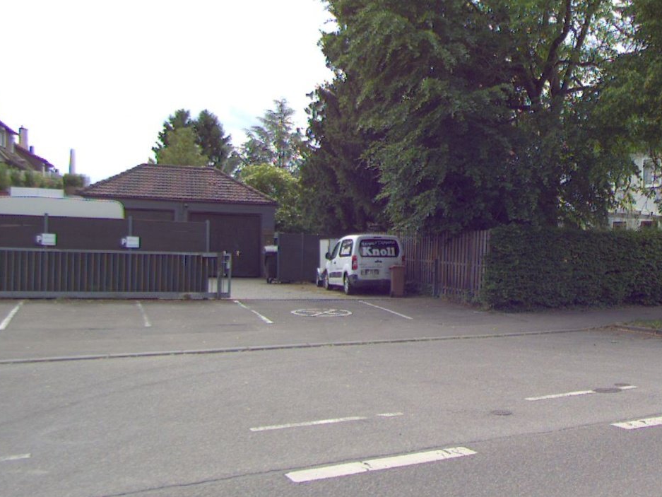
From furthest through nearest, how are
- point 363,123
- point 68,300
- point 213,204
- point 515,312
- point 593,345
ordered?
point 213,204, point 363,123, point 68,300, point 515,312, point 593,345

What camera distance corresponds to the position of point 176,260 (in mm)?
18477

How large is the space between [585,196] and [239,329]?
9270 millimetres

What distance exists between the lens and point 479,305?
16.8 meters

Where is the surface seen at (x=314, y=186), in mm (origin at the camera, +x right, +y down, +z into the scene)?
(-605, -2506, 29906)

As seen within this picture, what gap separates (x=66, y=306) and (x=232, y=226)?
57.1 feet

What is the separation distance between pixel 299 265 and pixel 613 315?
50.8ft

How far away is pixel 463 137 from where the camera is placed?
58.7 ft

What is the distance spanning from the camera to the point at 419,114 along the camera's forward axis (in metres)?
16.6

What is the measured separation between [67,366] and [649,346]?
8.61 m

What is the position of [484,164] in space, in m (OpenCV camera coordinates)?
(3.83, -2.03, 17.05)

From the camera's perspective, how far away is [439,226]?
18271mm

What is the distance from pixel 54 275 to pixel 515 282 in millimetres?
11018

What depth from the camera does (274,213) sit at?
3764 cm

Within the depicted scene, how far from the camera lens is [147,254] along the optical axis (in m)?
18.3

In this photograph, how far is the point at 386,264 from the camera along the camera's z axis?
68.6 feet

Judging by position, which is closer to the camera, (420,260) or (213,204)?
(420,260)

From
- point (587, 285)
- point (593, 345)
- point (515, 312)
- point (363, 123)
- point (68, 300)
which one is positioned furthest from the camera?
point (363, 123)

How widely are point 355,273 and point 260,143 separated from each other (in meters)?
50.9

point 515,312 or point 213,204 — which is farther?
point 213,204

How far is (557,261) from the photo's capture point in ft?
55.6

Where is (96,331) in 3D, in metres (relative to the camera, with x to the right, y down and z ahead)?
(-3.80, 1.32, 12.30)

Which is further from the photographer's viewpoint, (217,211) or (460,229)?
(217,211)
